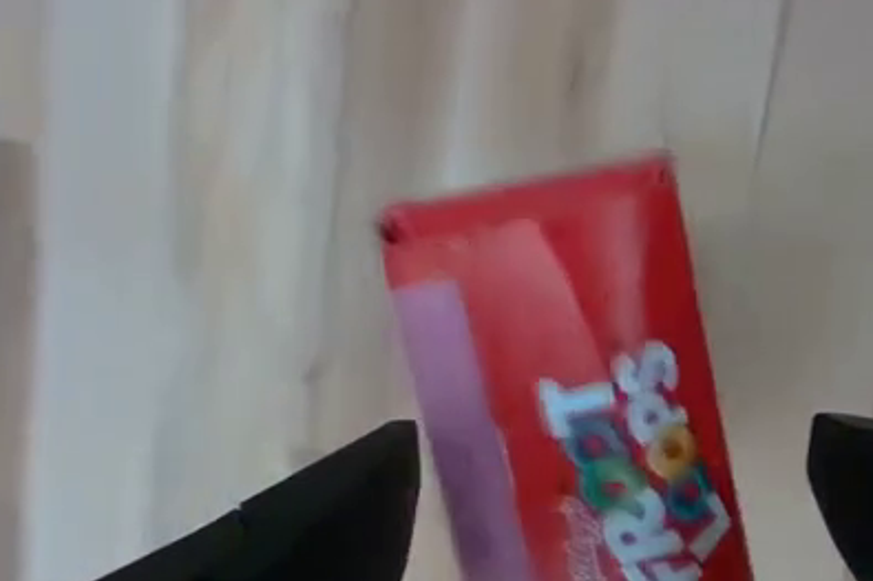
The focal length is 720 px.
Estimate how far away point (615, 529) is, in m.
0.106
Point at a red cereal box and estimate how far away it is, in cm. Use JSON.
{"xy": [542, 263], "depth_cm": 10.4}
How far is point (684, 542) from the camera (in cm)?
10.5
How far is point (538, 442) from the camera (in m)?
0.107
